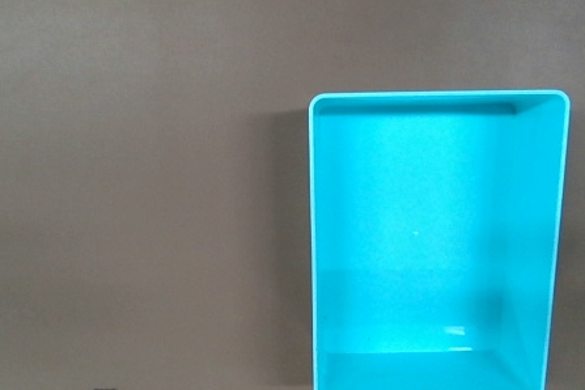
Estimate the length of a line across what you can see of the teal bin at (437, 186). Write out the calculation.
Physical size ≈ 26.0 cm
Edges: (313, 250), (557, 247)
Size in pixels = √((557 - 313)² + (250 - 247)²) = 244 px
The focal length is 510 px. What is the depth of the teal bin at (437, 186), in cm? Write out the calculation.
Depth = focal length × physical size / size in pixels = 510 × 26.0 / 244 = 54.3 cm
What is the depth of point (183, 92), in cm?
55.9
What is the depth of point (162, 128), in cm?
56.8
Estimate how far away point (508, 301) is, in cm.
59.4
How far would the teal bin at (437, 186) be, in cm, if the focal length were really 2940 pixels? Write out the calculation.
Depth = focal length × physical size / size in pixels = 2940 × 26.0 / 244 = 313.3 cm
